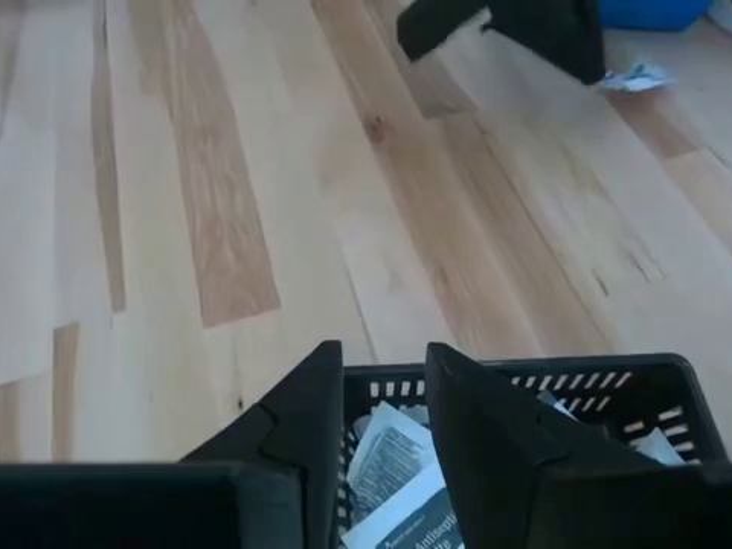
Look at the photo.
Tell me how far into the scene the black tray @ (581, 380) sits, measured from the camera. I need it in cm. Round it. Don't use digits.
Twenty-two centimetres

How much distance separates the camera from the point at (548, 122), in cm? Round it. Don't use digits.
Thirty-five centimetres

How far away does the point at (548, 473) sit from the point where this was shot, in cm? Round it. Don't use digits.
Six centimetres

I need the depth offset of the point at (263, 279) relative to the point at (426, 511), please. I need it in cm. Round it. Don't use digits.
Ten centimetres

